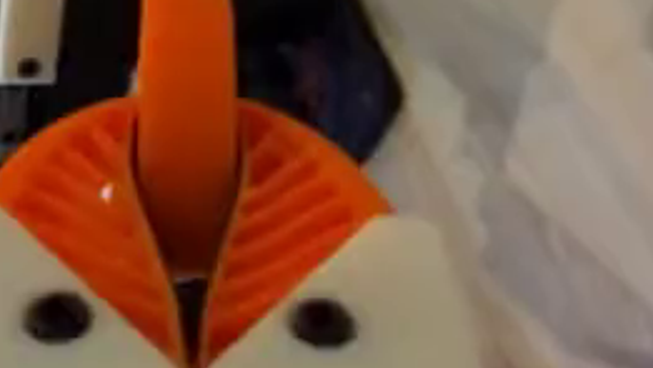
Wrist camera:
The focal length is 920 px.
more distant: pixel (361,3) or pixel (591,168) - pixel (361,3)
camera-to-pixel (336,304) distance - 149 millimetres
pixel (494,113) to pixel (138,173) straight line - 237 millimetres
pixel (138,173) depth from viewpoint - 171 millimetres
